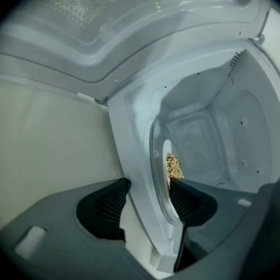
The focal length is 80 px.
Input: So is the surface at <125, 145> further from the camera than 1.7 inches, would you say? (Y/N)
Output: Y
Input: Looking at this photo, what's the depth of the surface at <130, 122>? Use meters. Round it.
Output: From the lens, the surface at <130, 122> is about 0.11 meters away.
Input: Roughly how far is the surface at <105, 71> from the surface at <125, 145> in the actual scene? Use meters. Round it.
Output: From the surface at <105, 71> to the surface at <125, 145> it is 0.09 meters.
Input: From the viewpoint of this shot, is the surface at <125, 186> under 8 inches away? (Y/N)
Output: Y
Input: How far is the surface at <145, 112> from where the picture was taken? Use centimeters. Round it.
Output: The distance from the camera to the surface at <145, 112> is 15 centimeters.
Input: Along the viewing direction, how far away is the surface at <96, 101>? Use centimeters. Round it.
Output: The surface at <96, 101> appears at a camera distance of 11 centimeters.
